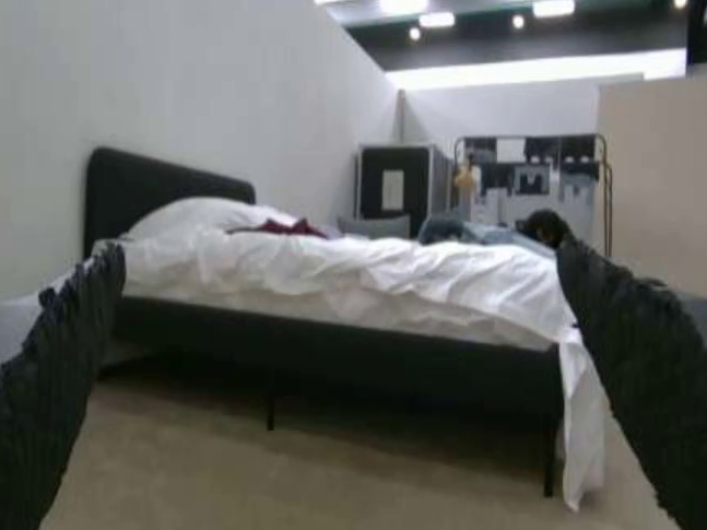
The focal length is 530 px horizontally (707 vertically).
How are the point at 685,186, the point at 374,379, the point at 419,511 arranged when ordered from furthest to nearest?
1. the point at 685,186
2. the point at 374,379
3. the point at 419,511

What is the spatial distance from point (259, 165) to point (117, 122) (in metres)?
1.365

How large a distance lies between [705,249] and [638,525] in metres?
4.418

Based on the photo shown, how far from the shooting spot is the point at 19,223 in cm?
201.3

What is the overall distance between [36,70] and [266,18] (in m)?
2.000

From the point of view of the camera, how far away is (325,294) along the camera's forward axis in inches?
75.03

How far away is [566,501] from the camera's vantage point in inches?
62.79

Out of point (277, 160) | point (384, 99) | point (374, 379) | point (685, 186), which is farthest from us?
point (384, 99)

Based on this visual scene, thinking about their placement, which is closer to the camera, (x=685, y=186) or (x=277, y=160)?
(x=277, y=160)

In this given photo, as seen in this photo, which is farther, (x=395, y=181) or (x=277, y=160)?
(x=395, y=181)

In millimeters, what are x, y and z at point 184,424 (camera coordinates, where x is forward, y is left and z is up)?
(1964, 639, -448)

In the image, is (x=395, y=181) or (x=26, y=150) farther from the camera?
(x=395, y=181)

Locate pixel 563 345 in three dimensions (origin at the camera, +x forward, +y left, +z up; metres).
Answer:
(1.591, -0.596, -0.171)

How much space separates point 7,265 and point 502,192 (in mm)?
4282

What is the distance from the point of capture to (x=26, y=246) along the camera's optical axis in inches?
80.62

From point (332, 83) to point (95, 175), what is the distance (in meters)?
2.941

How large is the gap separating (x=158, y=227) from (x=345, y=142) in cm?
308.4

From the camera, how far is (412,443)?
1.989 meters

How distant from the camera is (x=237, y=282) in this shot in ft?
6.618

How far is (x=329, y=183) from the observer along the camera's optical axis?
494.4 centimetres

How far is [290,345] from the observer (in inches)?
77.70

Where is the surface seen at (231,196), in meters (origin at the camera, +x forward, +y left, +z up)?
(3.406, 0.796, 0.343)

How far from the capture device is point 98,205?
7.760 ft
